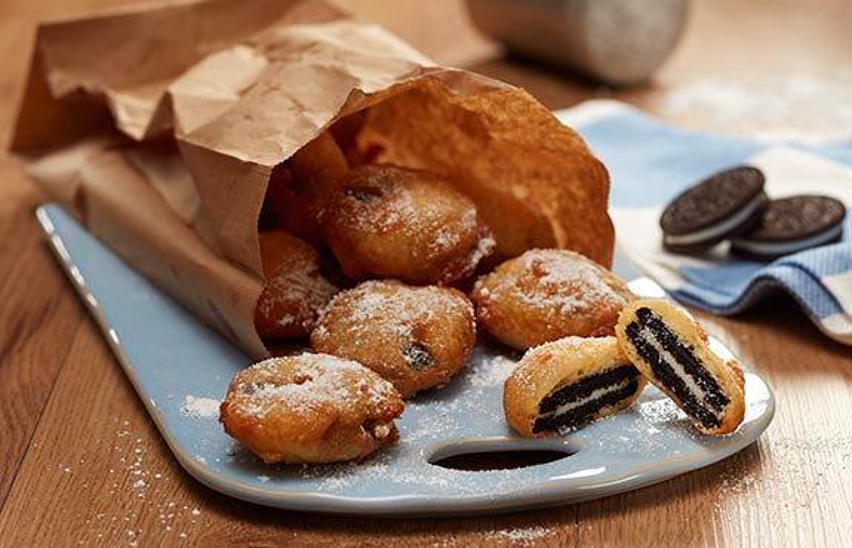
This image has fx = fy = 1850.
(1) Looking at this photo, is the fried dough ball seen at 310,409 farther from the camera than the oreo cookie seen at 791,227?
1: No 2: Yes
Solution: 1
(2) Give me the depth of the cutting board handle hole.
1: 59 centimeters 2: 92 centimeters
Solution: 1
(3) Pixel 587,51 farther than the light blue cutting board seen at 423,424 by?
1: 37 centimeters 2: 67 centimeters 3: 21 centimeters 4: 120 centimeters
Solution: 1
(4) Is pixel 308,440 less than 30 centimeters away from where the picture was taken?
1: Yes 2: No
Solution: 2
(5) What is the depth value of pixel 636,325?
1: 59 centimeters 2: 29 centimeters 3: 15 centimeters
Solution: 1
